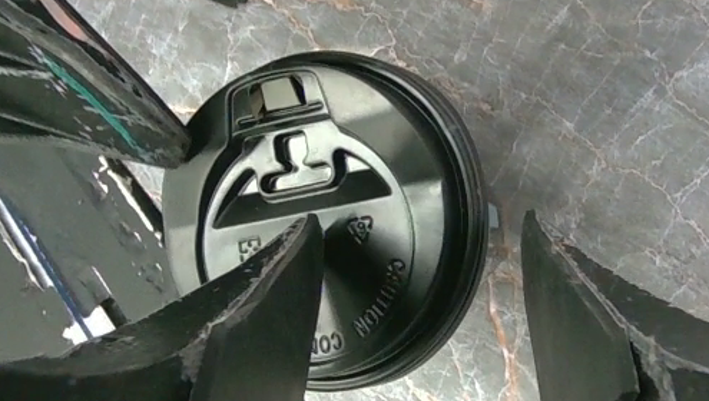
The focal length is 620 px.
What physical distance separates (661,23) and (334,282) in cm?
16.2

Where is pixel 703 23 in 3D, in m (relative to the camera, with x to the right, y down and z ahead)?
(0.130, -0.066, 0.212)

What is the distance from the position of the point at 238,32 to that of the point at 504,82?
0.444ft

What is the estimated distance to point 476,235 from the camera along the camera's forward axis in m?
0.15

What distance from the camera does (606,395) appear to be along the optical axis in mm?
77

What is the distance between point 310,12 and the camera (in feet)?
0.94

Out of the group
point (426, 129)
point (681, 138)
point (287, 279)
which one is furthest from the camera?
point (681, 138)

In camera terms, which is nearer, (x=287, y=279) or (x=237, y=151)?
(x=287, y=279)

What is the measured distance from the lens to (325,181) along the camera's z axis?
15.5 centimetres

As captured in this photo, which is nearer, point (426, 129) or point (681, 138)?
point (426, 129)

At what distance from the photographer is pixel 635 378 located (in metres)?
0.07

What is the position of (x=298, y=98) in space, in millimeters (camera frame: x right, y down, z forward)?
(-14, -26, 157)

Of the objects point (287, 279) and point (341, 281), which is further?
point (341, 281)

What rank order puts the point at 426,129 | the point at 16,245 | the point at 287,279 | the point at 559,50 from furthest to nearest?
the point at 16,245 > the point at 559,50 > the point at 426,129 > the point at 287,279

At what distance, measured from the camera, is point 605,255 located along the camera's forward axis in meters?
0.22

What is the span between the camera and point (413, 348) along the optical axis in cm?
15.0

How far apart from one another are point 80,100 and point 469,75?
15.7 cm

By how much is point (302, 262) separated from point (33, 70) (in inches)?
2.65

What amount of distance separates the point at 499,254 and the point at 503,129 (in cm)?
5.0

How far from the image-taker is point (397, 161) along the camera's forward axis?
0.484 feet

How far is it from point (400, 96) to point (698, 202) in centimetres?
12.9

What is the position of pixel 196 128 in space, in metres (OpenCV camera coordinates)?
(-0.040, -0.019, 0.165)

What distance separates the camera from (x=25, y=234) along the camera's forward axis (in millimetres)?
347
